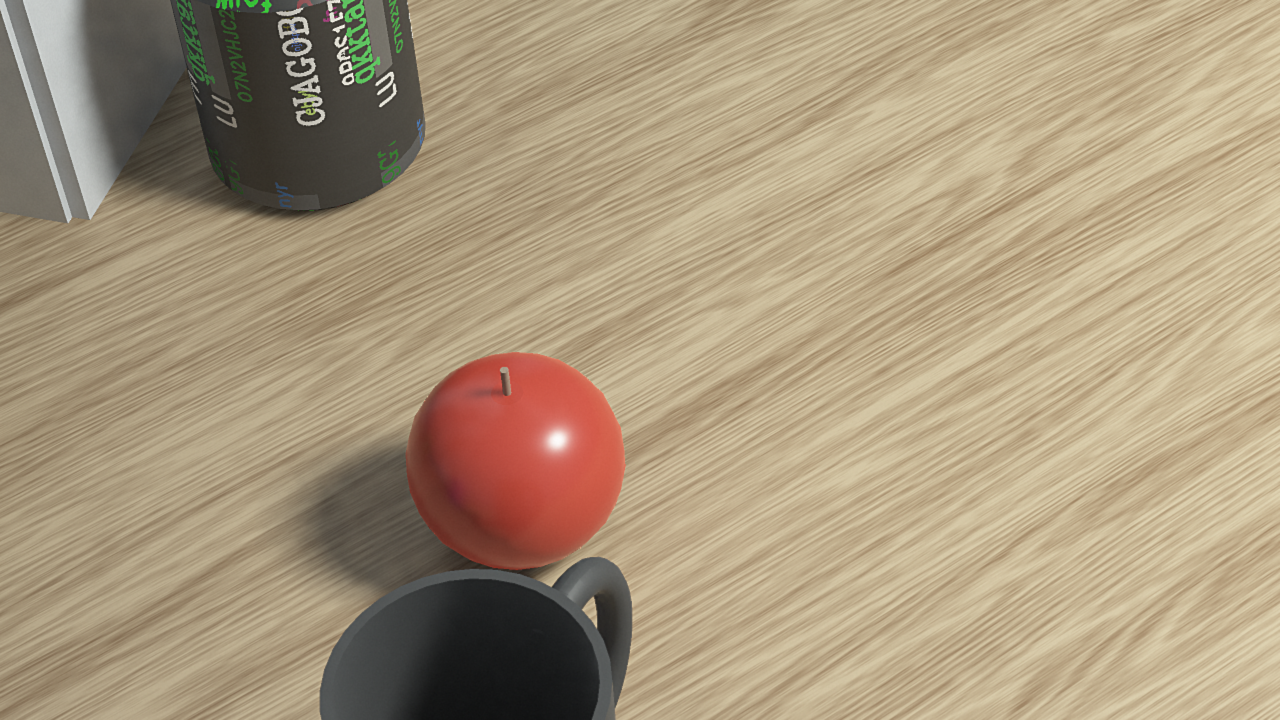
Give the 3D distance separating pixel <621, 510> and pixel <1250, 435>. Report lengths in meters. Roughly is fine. 0.21 m
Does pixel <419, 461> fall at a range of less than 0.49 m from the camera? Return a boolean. false
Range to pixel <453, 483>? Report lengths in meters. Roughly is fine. 0.67 m
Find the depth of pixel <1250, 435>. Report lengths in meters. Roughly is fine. 0.73 m
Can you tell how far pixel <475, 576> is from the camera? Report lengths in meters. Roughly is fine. 0.57 m
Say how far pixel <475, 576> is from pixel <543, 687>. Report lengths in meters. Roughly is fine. 0.05 m
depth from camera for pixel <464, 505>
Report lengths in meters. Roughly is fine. 0.67 m
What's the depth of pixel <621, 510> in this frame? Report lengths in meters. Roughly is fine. 0.72 m
